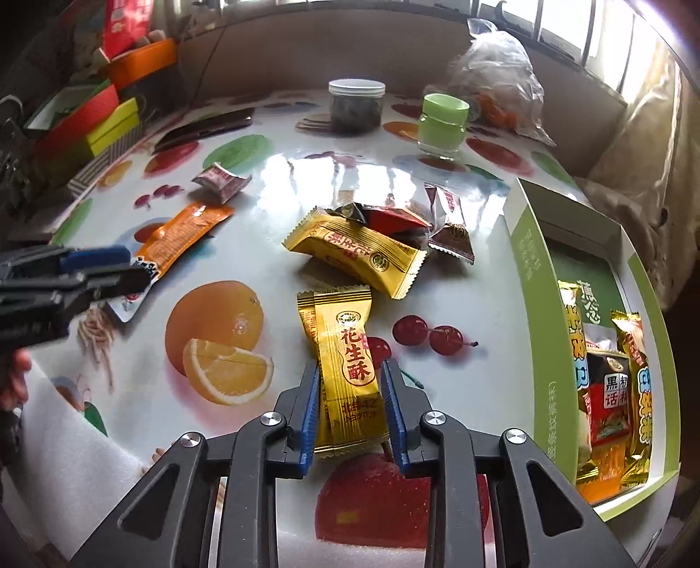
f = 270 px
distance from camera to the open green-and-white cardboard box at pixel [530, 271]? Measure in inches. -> 5.8 inches
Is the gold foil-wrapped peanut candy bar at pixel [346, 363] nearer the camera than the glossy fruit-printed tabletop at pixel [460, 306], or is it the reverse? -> The gold foil-wrapped peanut candy bar
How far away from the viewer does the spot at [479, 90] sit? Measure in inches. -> 12.1 inches
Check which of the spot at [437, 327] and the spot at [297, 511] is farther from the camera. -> The spot at [437, 327]
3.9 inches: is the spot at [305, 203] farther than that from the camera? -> Yes
